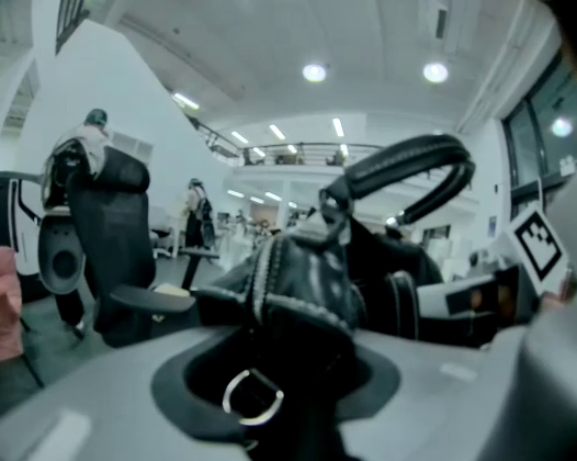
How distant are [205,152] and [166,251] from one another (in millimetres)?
2275

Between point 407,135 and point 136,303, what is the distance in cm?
616.9

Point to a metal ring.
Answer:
(251,394)

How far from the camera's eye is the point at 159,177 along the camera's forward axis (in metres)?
2.28

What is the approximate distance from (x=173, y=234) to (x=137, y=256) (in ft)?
7.75

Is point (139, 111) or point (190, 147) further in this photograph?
point (190, 147)

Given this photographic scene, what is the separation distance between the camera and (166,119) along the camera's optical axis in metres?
2.14

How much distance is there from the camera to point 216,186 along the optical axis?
368.3 centimetres

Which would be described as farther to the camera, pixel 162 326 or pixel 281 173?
pixel 281 173

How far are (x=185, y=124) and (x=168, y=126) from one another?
42.2 cm

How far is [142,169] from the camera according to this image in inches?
23.47

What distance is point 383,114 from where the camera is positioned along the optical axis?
4.16m

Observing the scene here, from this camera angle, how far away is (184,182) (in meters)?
2.82

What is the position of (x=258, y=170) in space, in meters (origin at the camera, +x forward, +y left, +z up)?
(5.319, 0.988, 2.020)

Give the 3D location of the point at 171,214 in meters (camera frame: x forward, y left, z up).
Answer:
(2.624, 2.151, 0.318)

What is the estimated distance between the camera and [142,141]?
1.84 metres

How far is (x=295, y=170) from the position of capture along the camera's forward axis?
476.0 centimetres

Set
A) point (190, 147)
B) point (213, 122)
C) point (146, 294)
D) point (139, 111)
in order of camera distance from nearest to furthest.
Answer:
point (146, 294), point (139, 111), point (190, 147), point (213, 122)
